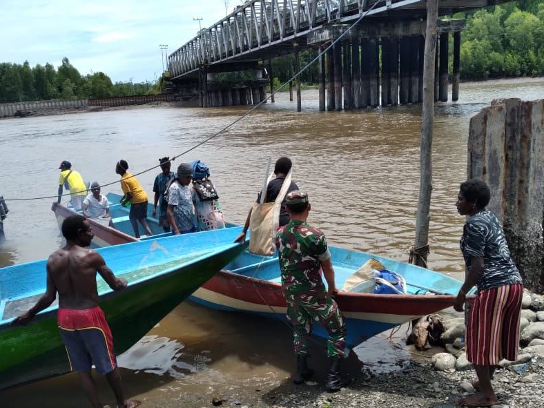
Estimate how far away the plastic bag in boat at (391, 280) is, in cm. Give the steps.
Endpoints: (374, 282), (405, 282)
Real size: about 30.6 cm
Size in the image = 405 - 374 = 31 px
Focal length: about 570 px
Distance = focal length * real size / size in the image = 570 * 30.6 / 31 = 562.6 cm
